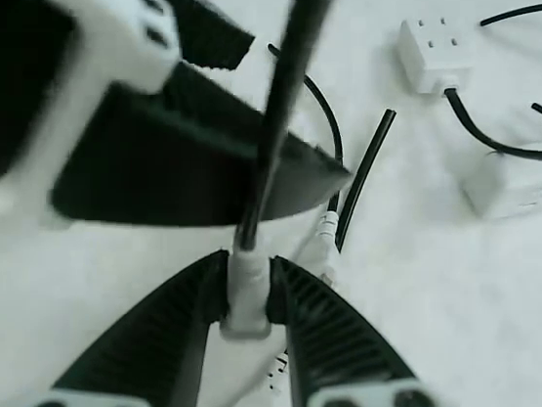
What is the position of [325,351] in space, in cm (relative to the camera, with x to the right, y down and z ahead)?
(1.1, 3.0, 8.9)

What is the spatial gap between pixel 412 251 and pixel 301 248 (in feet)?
0.166

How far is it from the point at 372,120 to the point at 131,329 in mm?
182

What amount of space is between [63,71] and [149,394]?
5.8 centimetres

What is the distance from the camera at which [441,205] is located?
0.695 ft

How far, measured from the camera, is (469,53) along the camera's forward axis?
0.734ft

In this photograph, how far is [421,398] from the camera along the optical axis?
0.075 m

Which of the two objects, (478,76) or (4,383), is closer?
(4,383)

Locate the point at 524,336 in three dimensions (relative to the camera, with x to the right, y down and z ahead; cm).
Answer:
(10.4, 5.4, 18.1)

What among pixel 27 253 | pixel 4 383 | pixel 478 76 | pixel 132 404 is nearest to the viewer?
pixel 132 404

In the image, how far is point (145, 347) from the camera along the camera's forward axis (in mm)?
90

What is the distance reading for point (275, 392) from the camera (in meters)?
0.174

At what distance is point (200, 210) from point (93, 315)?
0.511ft

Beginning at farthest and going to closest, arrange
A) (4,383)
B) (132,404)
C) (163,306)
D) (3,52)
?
(4,383), (163,306), (132,404), (3,52)

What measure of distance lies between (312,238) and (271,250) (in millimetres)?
20

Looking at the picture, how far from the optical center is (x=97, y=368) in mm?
83

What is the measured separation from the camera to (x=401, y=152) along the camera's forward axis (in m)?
0.228

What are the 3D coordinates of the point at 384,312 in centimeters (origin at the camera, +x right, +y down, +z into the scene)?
(4.8, 4.7, 18.9)

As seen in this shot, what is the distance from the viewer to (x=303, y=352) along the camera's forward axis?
3.53 inches

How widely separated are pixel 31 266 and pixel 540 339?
0.227 meters

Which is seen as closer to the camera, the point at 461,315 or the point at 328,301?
the point at 328,301

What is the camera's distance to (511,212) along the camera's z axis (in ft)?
0.643

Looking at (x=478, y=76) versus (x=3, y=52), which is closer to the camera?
(x=3, y=52)
